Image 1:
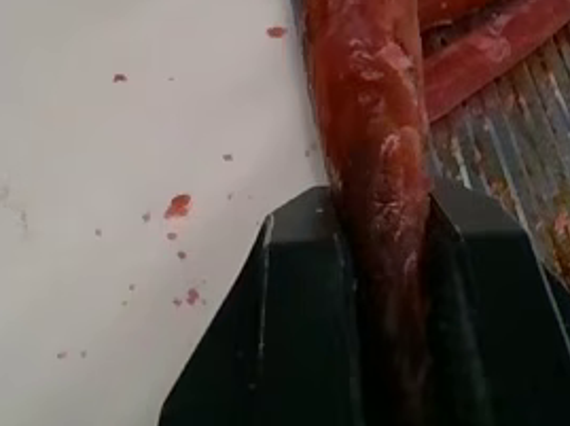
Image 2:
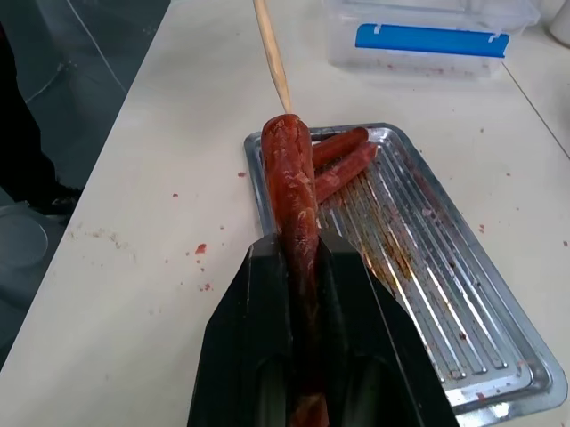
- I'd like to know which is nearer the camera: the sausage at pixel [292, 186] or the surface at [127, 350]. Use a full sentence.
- In this photo, of the sausage at pixel [292, 186] and the surface at [127, 350], the one closer to the camera is the sausage at pixel [292, 186].
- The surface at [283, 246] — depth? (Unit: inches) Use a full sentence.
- The camera sees the surface at [283, 246] at a depth of 3.3 inches.
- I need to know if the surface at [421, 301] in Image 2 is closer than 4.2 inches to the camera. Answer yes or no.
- no
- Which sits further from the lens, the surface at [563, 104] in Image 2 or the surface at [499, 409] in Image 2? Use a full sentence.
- Ranking the surface at [499, 409] in Image 2 and the surface at [563, 104] in Image 2 by depth, the farther comes out as the surface at [563, 104] in Image 2.
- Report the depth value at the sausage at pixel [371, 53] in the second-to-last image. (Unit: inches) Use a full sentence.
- The sausage at pixel [371, 53] in the second-to-last image sits 3.6 inches from the camera.
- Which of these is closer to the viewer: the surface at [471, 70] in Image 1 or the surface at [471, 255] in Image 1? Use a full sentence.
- Measured from the camera, the closer of the surface at [471, 70] in Image 1 and the surface at [471, 255] in Image 1 is the surface at [471, 255] in Image 1.
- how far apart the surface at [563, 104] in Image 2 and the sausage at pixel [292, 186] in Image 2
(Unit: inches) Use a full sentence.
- The direct distance between the surface at [563, 104] in Image 2 and the sausage at pixel [292, 186] in Image 2 works out to 16.4 inches.
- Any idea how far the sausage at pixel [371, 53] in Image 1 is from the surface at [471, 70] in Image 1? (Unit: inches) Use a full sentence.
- In the real scene, the sausage at pixel [371, 53] in Image 1 and the surface at [471, 70] in Image 1 are separated by 5.5 inches, point to point.
